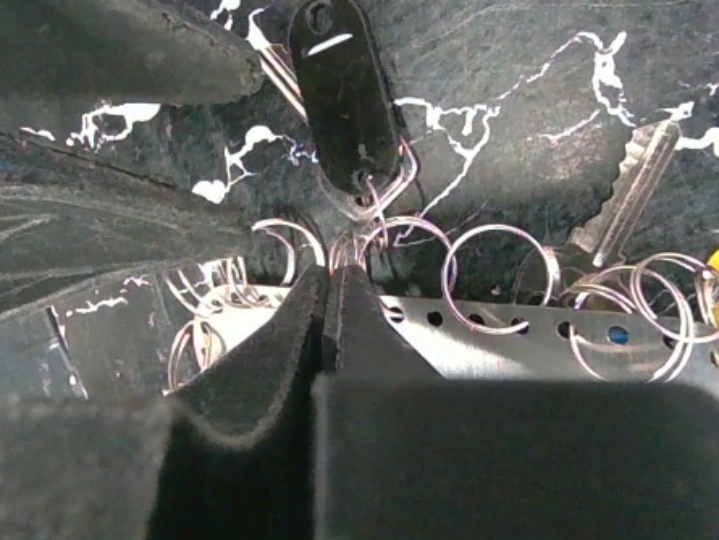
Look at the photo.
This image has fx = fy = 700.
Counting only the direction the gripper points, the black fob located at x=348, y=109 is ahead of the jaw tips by 0.039 metres.
